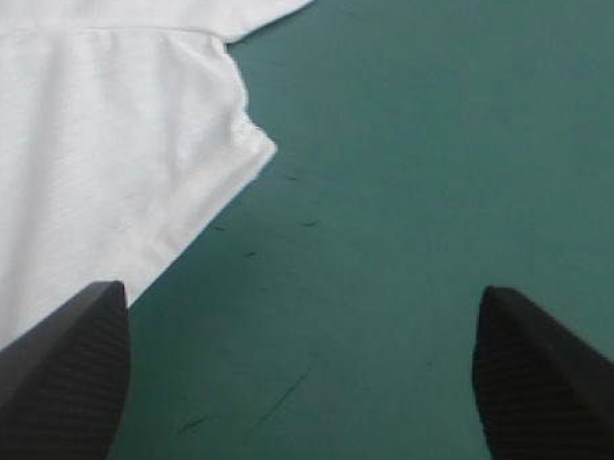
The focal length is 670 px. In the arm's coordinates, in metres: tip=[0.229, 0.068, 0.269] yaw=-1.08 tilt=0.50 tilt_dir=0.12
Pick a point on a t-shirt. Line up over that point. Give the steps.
T-shirt: pixel (61, 132)
Going straight down, the gripper lands at: (217, 264)
Gap right in the picture ≈ -0.070 m
Gap up in the picture ≈ 0.058 m
Picture right, in the arm's axes = (cos(yaw), sin(yaw)) = (cos(-1.08), sin(-1.08)) = (0.471, -0.882)
Picture up, in the arm's axes = (-sin(yaw), cos(yaw)) = (0.882, 0.471)
Move = gap right × picture right + gap up × picture up = -0.070 × (0.471, -0.882) + 0.058 × (0.882, 0.471) = (0.018, 0.089) m
New position = tip + move = (0.229, 0.068) + (0.018, 0.089) = (0.247, 0.157) m
Length of the move = √(0.018² + 0.089²) = 0.091 m
Lined up before the move (within 0.02 m)? 0.091 ≥ 0.02, so no
